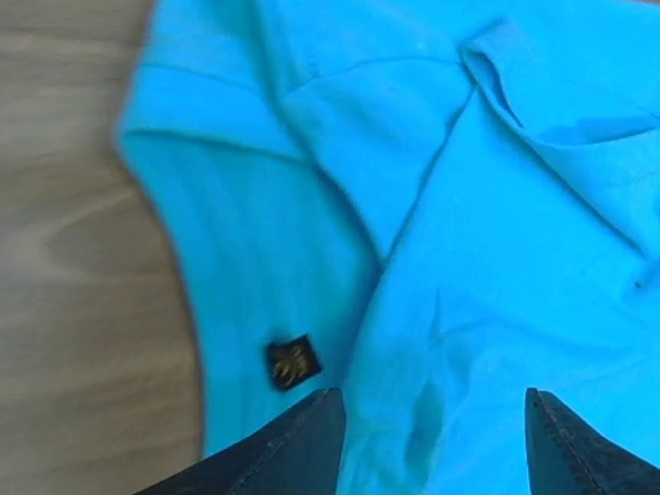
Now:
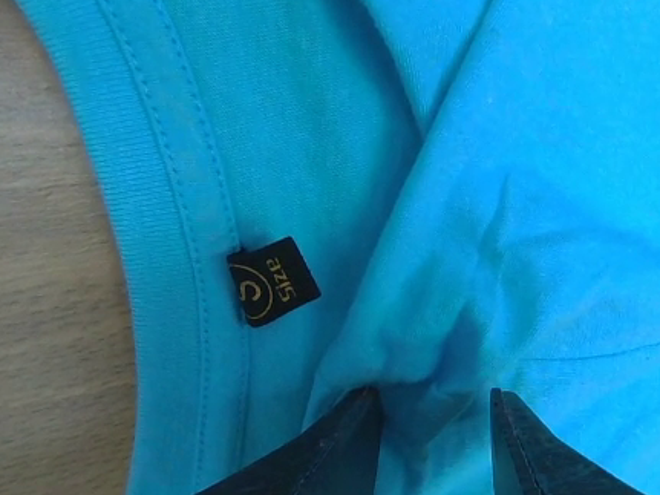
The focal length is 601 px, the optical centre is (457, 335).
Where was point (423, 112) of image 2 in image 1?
[383, 256]
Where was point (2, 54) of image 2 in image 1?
[143, 237]
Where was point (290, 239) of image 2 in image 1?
[305, 336]
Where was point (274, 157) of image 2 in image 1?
[294, 286]
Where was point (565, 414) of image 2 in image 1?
[488, 448]
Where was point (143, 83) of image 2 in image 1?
[220, 248]
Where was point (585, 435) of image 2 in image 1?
[504, 464]
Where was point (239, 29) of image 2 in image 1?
[275, 215]
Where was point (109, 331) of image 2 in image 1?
[187, 399]
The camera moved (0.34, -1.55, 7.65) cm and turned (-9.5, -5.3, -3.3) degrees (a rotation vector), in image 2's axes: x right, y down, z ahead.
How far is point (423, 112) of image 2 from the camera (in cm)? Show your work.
In image 1: (383, 256)
Lens distortion: small
With the camera's turn undone = (383, 256) rotated by (9.5, 5.3, 3.3) degrees = (445, 150)
Shift in y = 150 - 112 = 38 px
Pixels from centre = 150 - 335 = -185 px
Depth = (focal length · move down - pixels from centre · move ahead) / shift = (601 · (-1.55) - (-185) · 7.65) / 38 = (-931.55 - (-1415.25)) / 38 = 483.7 / 38 = 12.7 cm
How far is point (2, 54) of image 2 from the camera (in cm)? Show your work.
In image 1: (143, 237)
Lens distortion: small
With the camera's turn undone = (143, 237) rotated by (9.5, 5.3, 3.3) degrees = (208, 121)
Shift in x = 208 - 2 = 206 px
Pixels from centre = 208 - 457 = -249 px
Depth = (focal length · move right - pixels from centre · move ahead) / shift = (601 · 0.34 - (-249) · 7.65) / 206 = (204.34 - (-1904.85)) / 206 = 2109.19 / 206 = 10.2 cm
